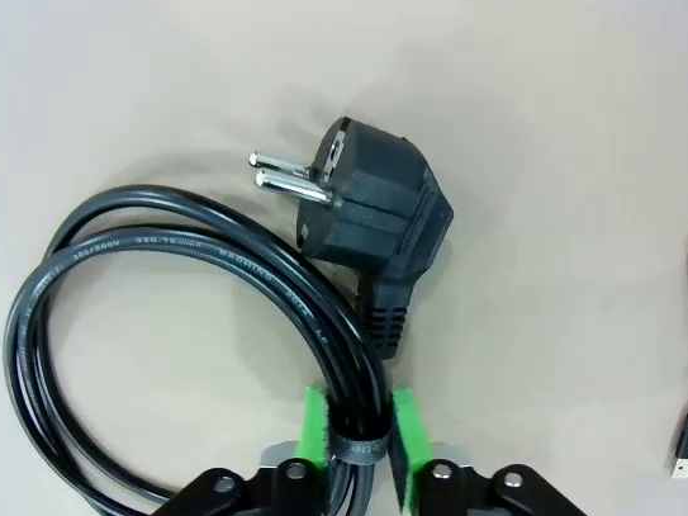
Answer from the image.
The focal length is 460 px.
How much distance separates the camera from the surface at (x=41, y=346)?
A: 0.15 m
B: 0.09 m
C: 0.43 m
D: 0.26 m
A
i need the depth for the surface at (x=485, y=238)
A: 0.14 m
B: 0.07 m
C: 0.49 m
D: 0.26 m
A
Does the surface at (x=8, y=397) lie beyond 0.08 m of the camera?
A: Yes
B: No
A
